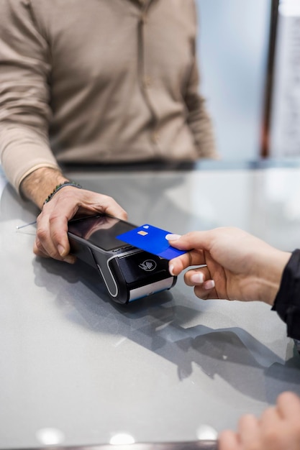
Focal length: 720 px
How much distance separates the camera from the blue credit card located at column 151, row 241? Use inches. around 35.8 inches
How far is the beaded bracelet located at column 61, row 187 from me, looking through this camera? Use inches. around 43.1 inches
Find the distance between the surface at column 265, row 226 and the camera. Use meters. around 1.141 meters
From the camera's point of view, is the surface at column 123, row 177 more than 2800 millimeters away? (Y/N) N
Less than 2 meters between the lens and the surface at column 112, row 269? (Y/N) Y
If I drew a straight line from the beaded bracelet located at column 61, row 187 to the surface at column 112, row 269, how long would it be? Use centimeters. around 24.8 centimeters
